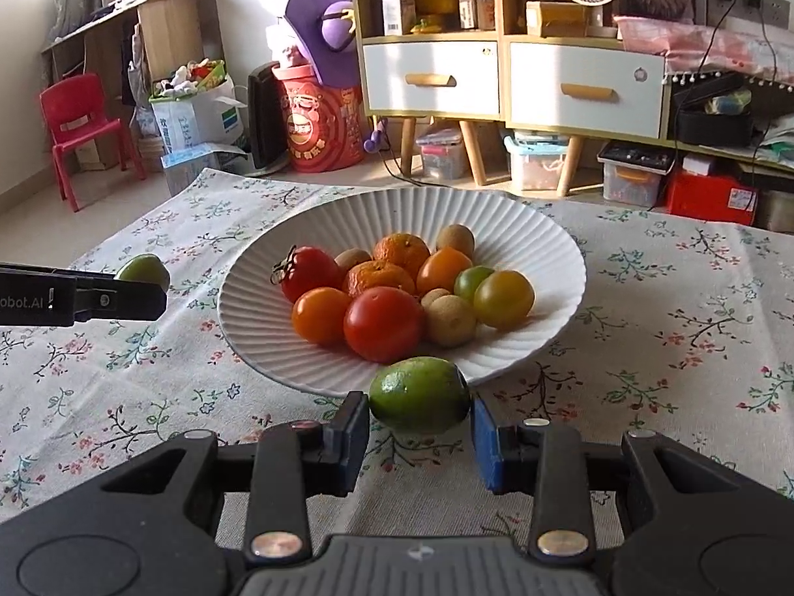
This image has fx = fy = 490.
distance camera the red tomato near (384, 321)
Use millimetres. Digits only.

226

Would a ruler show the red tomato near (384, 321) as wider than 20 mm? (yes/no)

Yes.

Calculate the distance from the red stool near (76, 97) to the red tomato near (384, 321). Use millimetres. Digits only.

2049

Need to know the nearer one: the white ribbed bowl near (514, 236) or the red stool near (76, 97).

white ribbed bowl

